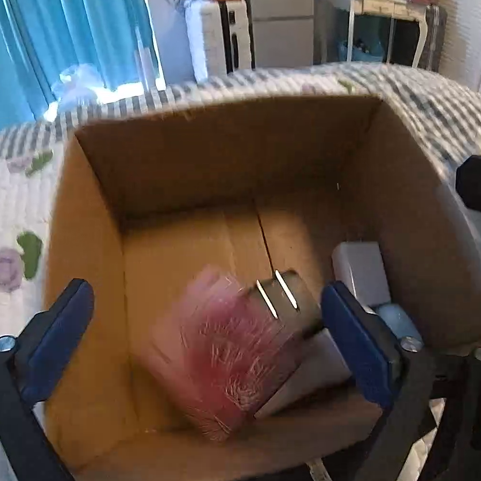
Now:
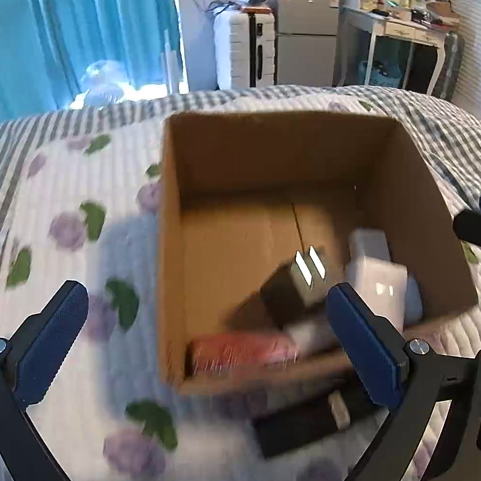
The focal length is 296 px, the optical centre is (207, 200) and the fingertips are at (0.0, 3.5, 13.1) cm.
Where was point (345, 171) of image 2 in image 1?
[322, 167]
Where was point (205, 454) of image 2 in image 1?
out of view
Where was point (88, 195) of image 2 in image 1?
[27, 225]
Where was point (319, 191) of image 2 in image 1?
[292, 195]
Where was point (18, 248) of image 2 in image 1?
out of view
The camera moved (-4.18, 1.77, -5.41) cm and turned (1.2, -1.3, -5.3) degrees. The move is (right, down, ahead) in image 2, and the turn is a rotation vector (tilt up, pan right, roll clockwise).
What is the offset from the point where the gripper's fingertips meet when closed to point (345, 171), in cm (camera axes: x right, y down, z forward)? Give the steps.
In image 1: (322, 167)
Lens distortion: too large to triangulate
Estimated depth ≈ 29.1 cm
Right of the camera ≈ 14.8 cm
Down from the camera ≈ -3.1 cm
From the fingertips = (right, down, depth) - fingertips = (14.8, -3.1, 29.1) - (0.0, 3.5, 13.1) = (14.8, -6.6, 16.0) cm
Between the fingers? no
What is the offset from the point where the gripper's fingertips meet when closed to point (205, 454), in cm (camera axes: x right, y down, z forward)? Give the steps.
In image 1: out of view, so can't triangulate
Estimated depth ≈ 16.2 cm
Right of the camera ≈ -0.1 cm
Down from the camera ≈ 19.2 cm
From the fingertips = (right, down, depth) - fingertips = (-0.1, 19.2, 16.2) - (0.0, 3.5, 13.1) = (-0.1, 15.7, 3.1) cm
Between the fingers? no
